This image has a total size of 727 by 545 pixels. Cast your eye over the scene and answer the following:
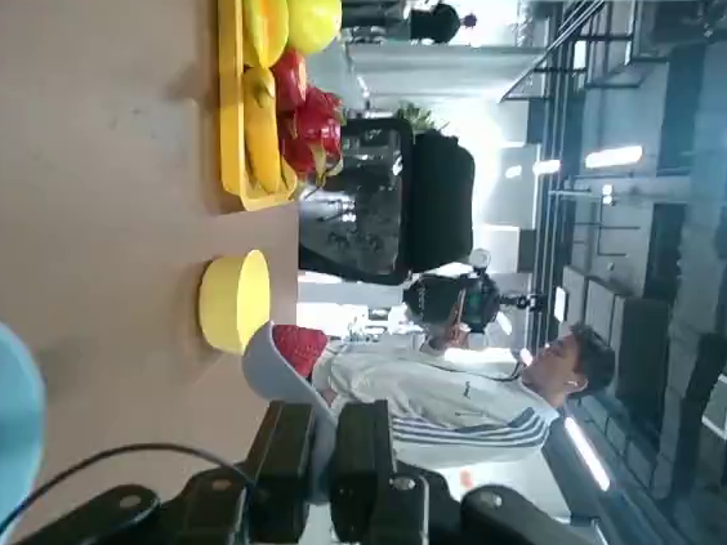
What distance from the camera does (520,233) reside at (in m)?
6.874

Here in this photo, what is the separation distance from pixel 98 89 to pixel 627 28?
21.755 ft

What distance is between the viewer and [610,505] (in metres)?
4.941

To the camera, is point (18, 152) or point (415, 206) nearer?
point (18, 152)

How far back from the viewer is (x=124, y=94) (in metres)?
0.368

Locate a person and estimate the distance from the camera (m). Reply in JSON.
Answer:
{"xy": [460, 393], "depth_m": 1.463}

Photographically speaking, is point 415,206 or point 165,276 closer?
point 165,276

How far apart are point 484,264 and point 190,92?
217.6 cm

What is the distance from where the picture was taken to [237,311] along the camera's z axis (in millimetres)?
490

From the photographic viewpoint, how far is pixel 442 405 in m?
1.417

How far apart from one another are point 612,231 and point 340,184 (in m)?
5.822

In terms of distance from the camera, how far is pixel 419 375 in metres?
1.524

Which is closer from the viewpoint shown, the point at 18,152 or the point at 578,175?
the point at 18,152

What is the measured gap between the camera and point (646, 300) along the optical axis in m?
5.383

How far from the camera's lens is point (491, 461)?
1.335 meters

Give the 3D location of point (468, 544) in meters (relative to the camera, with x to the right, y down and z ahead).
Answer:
(0.021, 0.054, 0.098)

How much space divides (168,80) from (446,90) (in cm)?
656.4

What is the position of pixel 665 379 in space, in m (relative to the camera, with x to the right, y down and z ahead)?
(2.960, 1.048, 4.870)

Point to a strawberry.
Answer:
(299, 349)
